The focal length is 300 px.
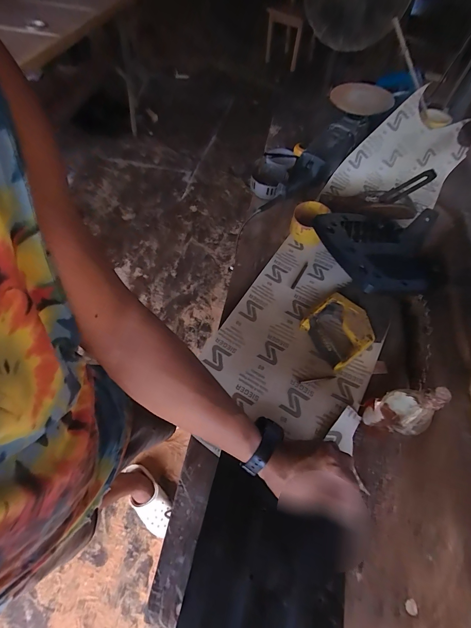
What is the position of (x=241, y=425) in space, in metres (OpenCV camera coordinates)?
(0.008, 0.146, 0.390)

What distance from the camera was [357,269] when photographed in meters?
0.598

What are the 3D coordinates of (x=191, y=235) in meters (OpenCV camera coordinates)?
(-0.313, -0.554, 2.118)

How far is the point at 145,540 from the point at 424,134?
5.579 feet

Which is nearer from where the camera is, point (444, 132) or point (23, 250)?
point (23, 250)

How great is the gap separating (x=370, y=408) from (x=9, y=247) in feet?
1.760

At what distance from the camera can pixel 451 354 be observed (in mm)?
581

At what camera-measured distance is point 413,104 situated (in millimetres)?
816

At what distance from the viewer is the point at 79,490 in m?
0.339

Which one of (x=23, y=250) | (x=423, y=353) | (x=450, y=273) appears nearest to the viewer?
(x=23, y=250)

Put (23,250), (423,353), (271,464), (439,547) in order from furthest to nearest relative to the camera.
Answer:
1. (423,353)
2. (439,547)
3. (271,464)
4. (23,250)

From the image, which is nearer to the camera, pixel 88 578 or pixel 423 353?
pixel 423 353

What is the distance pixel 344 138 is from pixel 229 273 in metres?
1.139

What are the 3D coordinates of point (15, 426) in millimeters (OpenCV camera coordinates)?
(-158, 81, 214)

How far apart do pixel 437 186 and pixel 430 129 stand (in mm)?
170

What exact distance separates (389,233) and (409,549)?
66.1cm

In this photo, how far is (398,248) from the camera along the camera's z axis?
2.375 feet

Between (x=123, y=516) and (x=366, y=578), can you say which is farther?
(x=123, y=516)

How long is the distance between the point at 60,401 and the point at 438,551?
1.850ft

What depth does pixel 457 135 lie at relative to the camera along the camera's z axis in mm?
904

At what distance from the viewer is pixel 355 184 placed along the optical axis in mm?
955

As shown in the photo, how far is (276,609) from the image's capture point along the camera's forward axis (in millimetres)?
362

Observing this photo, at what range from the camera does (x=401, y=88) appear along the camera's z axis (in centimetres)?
115.1
